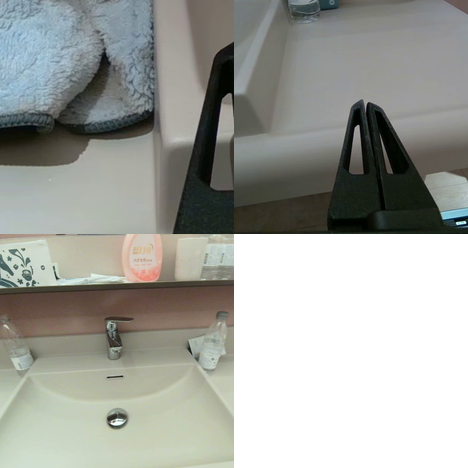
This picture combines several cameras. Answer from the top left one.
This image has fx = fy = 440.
(1) distance from camera to the pale blue-green towel at (39, 36)?
Solution: about 8.3 inches
(2) What is the depth value of the spot at (140, 143)?
Solution: about 8.9 inches
(3) please estimate depth for the spot at (139, 155)
Solution: about 8.7 inches
(4) Compute the norm of the vector from the spot at (51, 47) to the pale blue-green towel at (39, 36).
Solution: about 0.3 inches
